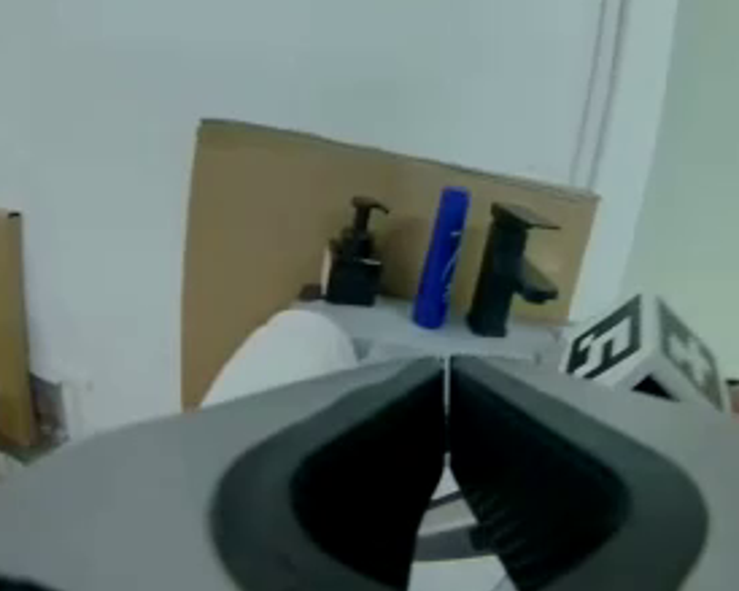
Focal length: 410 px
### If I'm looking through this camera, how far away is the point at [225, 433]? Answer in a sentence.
The point at [225, 433] sits 8.2 centimeters from the camera.

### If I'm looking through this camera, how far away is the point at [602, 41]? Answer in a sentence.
The point at [602, 41] sits 46.2 centimeters from the camera.

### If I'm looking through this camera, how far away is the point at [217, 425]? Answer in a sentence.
The point at [217, 425] sits 8.4 centimeters from the camera.

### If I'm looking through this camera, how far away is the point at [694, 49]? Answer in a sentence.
The point at [694, 49] sits 56.6 centimeters from the camera.

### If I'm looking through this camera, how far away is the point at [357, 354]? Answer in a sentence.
The point at [357, 354] sits 49.0 centimeters from the camera.

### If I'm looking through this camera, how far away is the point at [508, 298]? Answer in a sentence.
The point at [508, 298] sits 50.9 centimeters from the camera.

